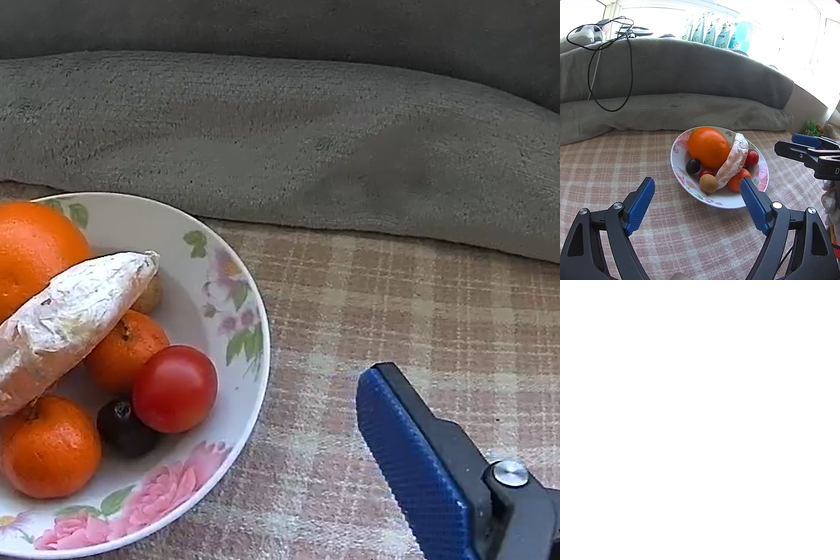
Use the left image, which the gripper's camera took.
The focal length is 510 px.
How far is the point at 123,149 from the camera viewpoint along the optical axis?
0.27m

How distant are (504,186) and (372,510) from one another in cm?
17.4

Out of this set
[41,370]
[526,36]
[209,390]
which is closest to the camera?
[41,370]

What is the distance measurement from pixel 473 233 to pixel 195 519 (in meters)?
0.20

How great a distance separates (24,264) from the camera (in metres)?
0.18

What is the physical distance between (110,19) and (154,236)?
13.3 centimetres

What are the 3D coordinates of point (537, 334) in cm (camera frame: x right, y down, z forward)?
(14.1, 3.2, 25.2)

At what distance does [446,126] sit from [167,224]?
154 mm

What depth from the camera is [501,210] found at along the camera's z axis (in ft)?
0.86

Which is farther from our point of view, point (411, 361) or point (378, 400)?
point (411, 361)

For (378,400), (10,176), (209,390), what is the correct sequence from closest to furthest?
1. (378,400)
2. (209,390)
3. (10,176)

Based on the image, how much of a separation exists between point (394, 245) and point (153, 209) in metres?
0.13

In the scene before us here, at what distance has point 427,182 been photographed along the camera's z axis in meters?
0.27

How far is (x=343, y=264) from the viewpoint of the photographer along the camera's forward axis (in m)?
0.28

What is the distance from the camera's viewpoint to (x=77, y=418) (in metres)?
0.18

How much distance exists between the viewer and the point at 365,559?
182mm

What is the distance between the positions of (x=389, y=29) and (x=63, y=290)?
0.21 meters

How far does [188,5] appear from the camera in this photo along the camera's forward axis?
0.25 m

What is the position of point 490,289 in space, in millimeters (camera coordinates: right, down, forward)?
(118, 7, 269)

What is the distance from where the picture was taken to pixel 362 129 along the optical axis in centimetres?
25.6

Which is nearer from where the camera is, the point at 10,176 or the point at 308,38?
the point at 308,38

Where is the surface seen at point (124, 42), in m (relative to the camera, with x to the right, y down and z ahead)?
(-0.087, -0.139, 0.266)
